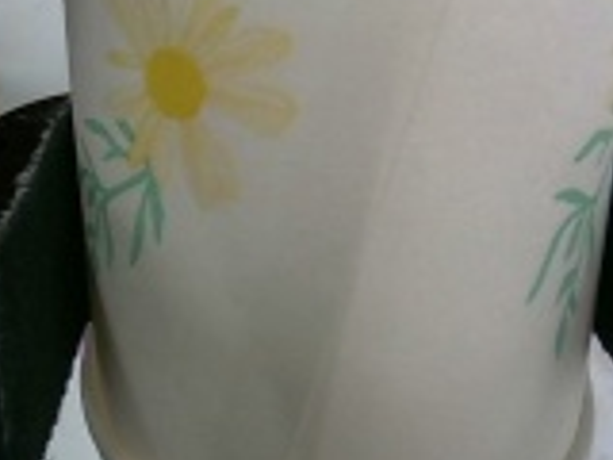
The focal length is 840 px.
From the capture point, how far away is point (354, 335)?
82mm

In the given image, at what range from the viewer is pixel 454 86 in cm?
7.4

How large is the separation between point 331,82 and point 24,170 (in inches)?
1.37

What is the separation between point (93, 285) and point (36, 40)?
0.855 ft

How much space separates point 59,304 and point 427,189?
42 mm

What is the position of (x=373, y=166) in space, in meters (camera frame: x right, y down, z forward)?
(0.006, -0.006, 0.076)

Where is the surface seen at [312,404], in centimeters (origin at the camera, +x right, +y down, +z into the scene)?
(0.0, 1.7, 8.5)

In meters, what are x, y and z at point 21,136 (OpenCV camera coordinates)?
(-0.033, -0.011, 0.093)

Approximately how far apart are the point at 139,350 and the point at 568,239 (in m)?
0.05

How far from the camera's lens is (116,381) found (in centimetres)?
9.6

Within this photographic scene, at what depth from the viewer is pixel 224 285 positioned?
0.08 meters

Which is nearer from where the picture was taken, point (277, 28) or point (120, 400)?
point (277, 28)

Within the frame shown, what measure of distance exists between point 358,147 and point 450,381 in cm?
2.6

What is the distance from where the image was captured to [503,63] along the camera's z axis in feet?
0.24

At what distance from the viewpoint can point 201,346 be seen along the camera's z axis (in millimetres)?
85

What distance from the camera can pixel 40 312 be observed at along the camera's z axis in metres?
0.08

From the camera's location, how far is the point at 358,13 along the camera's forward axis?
7.0 centimetres

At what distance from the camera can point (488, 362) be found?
8.6cm

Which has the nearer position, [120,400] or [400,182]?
[400,182]
